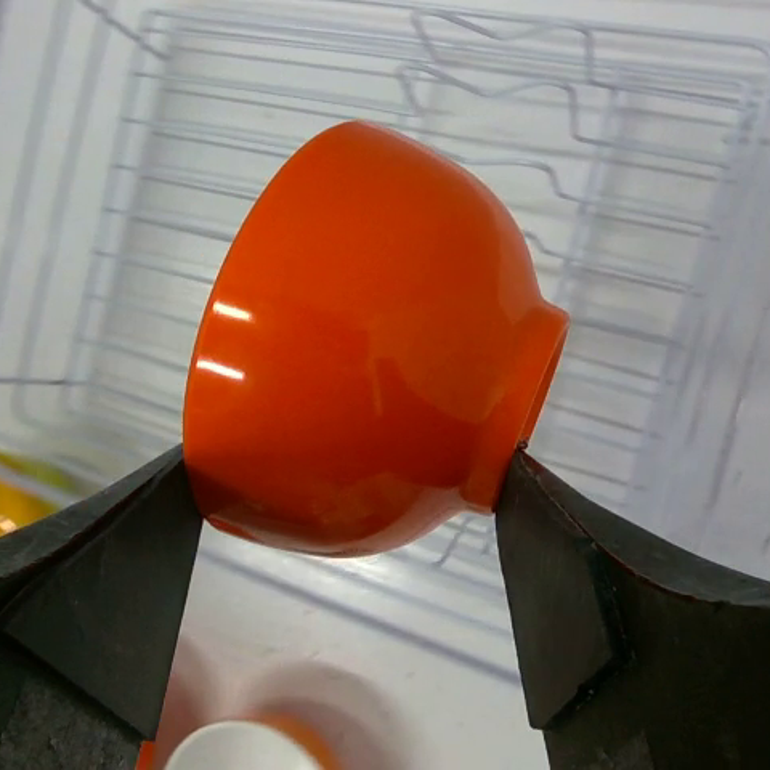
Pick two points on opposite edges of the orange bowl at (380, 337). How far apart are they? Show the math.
True span ≈ 8.8 cm
Edges: (303, 550), (445, 160)
Span in pixels = √((445 − 303)² + (550 − 160)²) = 415 px
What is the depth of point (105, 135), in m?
0.447
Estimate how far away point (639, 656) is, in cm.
6.8
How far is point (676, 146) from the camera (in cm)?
33.8
